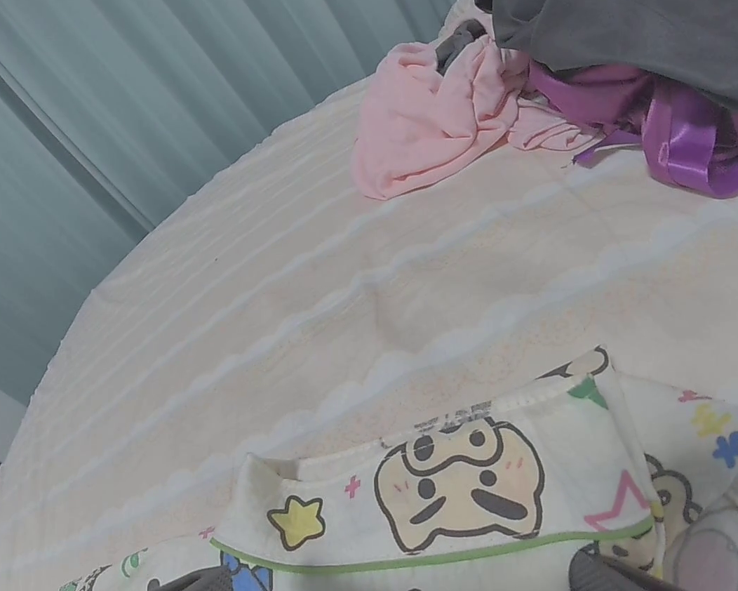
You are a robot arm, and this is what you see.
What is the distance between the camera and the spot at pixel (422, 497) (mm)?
~98 mm.
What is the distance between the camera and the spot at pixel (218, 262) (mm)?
~418 mm.
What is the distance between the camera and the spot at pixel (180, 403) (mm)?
~242 mm.
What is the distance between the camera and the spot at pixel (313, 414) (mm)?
~164 mm.
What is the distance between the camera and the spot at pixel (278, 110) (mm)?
~1273 mm.
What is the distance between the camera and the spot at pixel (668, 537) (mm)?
~64 mm.
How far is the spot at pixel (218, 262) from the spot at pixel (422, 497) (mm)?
~387 mm.
